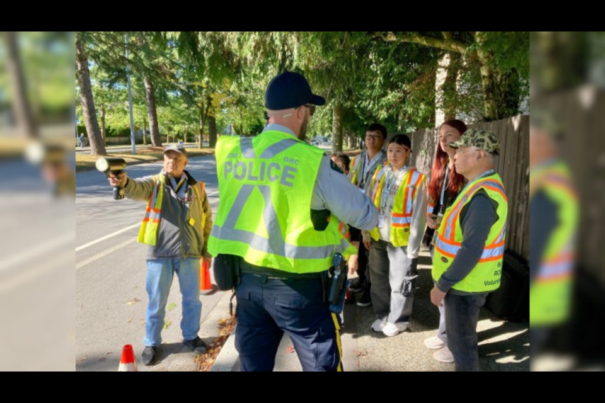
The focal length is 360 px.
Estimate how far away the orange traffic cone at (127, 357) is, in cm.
270.5
